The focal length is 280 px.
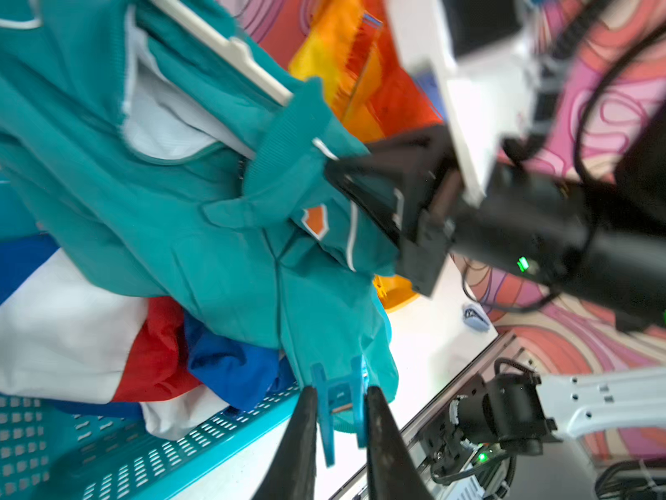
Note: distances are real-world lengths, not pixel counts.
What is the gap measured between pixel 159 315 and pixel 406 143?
23.0cm

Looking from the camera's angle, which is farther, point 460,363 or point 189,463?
point 460,363

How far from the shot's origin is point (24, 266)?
214 mm

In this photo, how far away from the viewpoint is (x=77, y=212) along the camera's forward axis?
203mm

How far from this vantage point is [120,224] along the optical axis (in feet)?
0.629

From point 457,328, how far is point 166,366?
1.717ft

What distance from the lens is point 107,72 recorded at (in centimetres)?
17.1

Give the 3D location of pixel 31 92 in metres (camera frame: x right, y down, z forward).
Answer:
(-0.181, -0.089, 0.171)

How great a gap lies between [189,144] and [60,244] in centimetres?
12.2

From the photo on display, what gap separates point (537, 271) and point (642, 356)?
605mm

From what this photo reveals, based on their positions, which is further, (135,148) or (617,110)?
(617,110)

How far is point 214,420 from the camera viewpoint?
0.836ft

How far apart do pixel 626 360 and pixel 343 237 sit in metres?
0.646

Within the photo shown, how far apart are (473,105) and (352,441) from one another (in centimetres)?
12.5

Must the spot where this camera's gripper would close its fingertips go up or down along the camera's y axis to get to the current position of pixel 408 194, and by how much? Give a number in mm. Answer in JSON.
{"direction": "up", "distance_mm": 78}

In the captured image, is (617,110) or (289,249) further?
(617,110)

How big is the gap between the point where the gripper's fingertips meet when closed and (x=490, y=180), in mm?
128

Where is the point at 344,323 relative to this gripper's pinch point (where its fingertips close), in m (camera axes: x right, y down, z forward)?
(0.008, 0.009, 0.145)

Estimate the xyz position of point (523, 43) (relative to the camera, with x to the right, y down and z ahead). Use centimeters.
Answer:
(6.8, -6.8, 9.7)

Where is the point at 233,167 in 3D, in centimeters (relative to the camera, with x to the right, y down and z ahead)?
(-8.2, -6.5, 23.4)

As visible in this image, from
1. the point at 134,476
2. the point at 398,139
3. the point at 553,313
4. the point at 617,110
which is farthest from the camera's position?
the point at 553,313

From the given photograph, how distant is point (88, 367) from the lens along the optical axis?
207 millimetres

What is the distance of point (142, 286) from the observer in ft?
0.709

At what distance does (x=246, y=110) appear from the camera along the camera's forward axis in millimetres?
198

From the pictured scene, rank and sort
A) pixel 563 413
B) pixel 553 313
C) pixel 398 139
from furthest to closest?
pixel 553 313, pixel 563 413, pixel 398 139

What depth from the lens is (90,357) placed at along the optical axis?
8.39 inches

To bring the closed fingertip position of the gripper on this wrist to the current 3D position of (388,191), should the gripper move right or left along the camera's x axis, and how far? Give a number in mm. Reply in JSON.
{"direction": "right", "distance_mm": 34}
